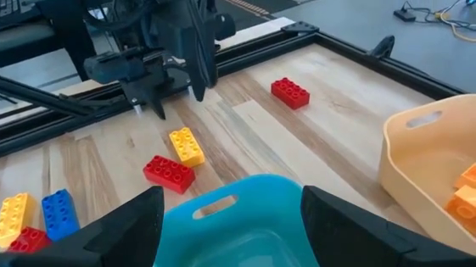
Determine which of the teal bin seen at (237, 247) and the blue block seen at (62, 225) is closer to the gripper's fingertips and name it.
the teal bin
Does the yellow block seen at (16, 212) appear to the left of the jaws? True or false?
true
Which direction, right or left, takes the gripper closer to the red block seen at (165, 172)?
left
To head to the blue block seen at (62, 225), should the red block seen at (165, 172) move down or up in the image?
down
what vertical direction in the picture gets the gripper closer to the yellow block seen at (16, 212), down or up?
down
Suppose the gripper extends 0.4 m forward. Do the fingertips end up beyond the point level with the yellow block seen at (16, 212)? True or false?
true
